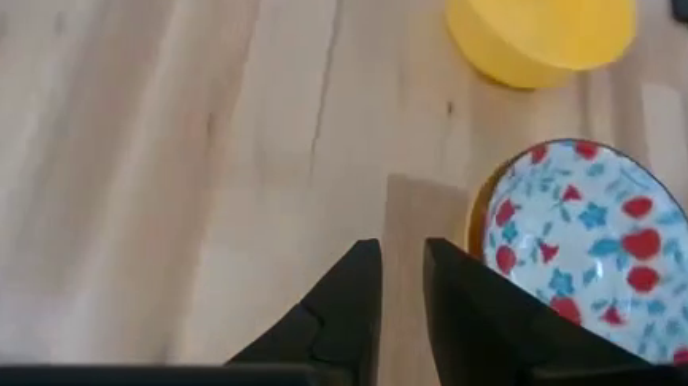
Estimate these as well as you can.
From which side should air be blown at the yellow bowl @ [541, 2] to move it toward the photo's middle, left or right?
right
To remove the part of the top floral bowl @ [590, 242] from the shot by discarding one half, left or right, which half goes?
right
